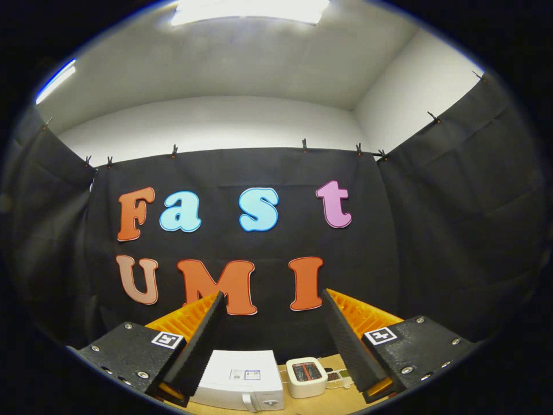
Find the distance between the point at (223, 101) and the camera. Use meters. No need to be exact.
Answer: Looks like 2.0 meters.
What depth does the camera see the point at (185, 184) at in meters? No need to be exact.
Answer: 0.9 meters.
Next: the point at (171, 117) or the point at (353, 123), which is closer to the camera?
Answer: It's the point at (171, 117).
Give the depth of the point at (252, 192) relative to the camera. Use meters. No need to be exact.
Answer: I'd estimate 0.9 meters.
